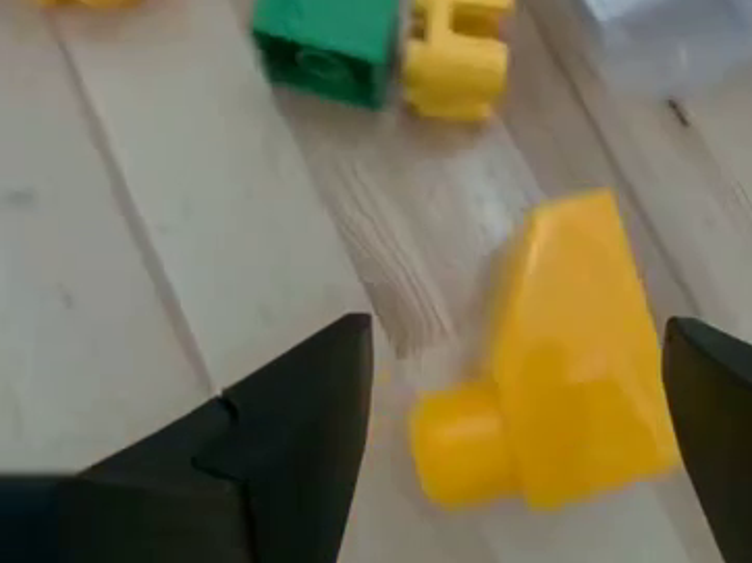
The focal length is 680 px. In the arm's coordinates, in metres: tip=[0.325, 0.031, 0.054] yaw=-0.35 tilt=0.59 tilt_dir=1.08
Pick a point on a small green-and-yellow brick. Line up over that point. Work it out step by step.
Small green-and-yellow brick: pixel (379, 34)
Spot straight below the gripper: (487, 352)
Error right in the picture ≈ -0.026 m
Error up in the picture ≈ 0.071 m
Picture right, in the arm's axes = (cos(yaw), sin(yaw)) = (cos(-0.35), sin(-0.35)) = (0.939, -0.343)
Picture up, in the arm's axes = (-sin(yaw), cos(yaw)) = (0.343, 0.939)
Move = error right · picture right + error up · picture up = -0.026 · (0.939, -0.343) + 0.071 · (0.343, 0.939) = (0.000, 0.076) m
Goal = tip + move = (0.325, 0.031) + (0.000, 0.076) = (0.325, 0.107) m
Distance to move = √(0.000² + 0.076²) = 0.076 m
Lined up before moving (within 0.02 m)? 0.076 ≥ 0.02, so no
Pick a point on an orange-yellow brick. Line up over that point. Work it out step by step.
Orange-yellow brick: pixel (564, 366)
Spot straight below the gripper: (487, 352)
Error right in the picture ≈ 0.016 m
Error up in the picture ≈ -0.003 m
Picture right, in the arm's axes = (cos(yaw), sin(yaw)) = (cos(-0.35), sin(-0.35)) = (0.939, -0.343)
Picture up, in the arm's axes = (-sin(yaw), cos(yaw)) = (0.343, 0.939)
Move = error right · picture right + error up · picture up = 0.016 · (0.939, -0.343) + (-0.003) · (0.343, 0.939) = (0.014, -0.008) m
Goal = tip + move = (0.325, 0.031) + (0.014, -0.008) = (0.339, 0.023) m
Distance to move = √(0.014² + (-0.008)²) = 0.016 m
Lined up before moving (within 0.02 m)? 0.016 < 0.02, so yes
